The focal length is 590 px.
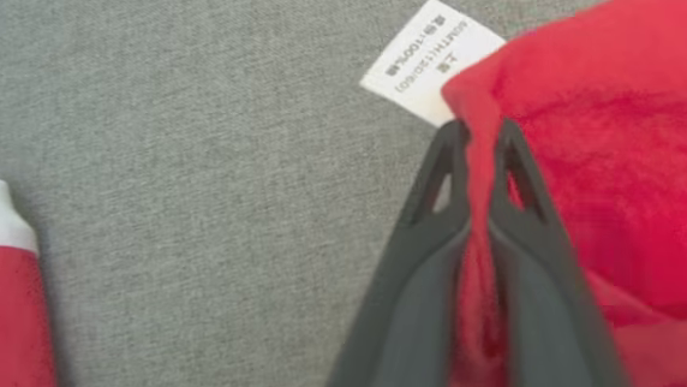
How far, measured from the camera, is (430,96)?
0.162 metres

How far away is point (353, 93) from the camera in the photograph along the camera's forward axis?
0.172 m

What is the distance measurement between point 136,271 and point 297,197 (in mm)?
55

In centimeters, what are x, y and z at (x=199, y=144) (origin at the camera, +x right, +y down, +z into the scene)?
(-4.3, -1.6, 19.0)

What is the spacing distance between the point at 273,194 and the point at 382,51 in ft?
0.172

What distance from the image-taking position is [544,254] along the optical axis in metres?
0.075

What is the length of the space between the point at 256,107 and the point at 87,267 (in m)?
0.072

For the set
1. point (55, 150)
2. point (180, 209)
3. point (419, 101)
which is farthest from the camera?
point (55, 150)

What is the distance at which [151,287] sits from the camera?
191mm

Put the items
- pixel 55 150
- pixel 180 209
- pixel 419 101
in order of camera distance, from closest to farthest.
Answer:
1. pixel 419 101
2. pixel 180 209
3. pixel 55 150

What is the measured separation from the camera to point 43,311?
199mm

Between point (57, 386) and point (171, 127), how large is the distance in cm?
8.4

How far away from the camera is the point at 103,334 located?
196 millimetres

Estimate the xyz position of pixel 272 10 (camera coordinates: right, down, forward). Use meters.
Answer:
(-0.023, -0.058, 0.186)

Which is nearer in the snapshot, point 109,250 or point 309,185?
point 309,185

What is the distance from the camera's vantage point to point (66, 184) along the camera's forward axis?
209 mm

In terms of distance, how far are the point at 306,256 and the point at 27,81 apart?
12.6cm

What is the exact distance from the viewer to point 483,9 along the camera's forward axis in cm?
16.0

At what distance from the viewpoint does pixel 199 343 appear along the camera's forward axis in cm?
18.3

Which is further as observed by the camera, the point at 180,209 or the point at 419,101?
the point at 180,209

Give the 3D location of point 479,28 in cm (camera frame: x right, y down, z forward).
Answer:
(3.8, -4.7, 15.9)

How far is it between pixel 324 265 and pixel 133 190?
0.068 metres

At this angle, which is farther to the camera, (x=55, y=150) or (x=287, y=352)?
(x=55, y=150)
